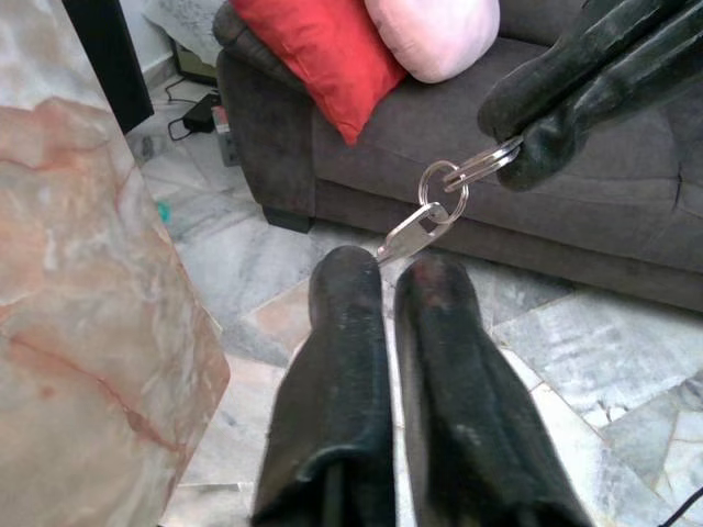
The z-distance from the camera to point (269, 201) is 105.4 centimeters.
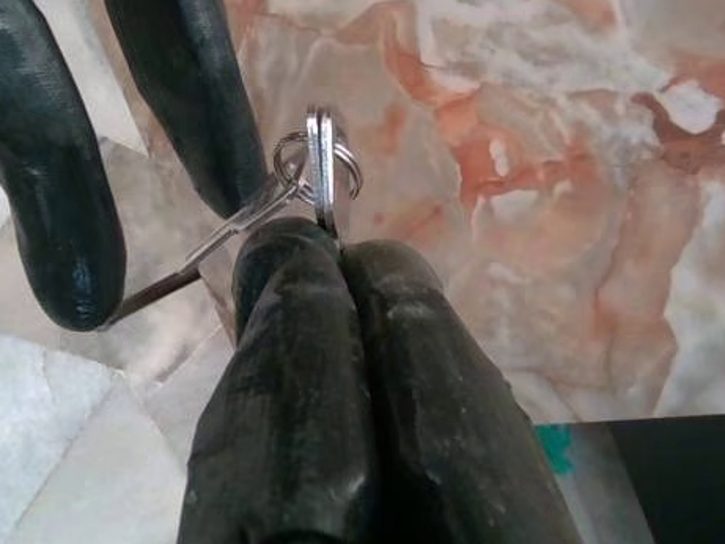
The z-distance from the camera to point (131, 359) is 83.1 centimeters.
